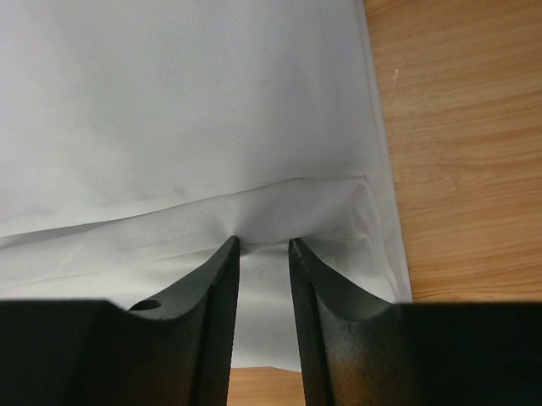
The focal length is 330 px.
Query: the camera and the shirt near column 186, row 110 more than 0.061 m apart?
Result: Yes.
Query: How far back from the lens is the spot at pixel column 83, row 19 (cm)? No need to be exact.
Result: 12 cm.
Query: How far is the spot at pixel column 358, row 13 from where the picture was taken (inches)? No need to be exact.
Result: 4 in.
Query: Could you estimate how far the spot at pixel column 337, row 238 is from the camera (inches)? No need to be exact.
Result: 6 in.
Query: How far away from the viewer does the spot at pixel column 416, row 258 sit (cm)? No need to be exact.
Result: 14 cm.
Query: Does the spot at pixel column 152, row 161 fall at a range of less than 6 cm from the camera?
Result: No.
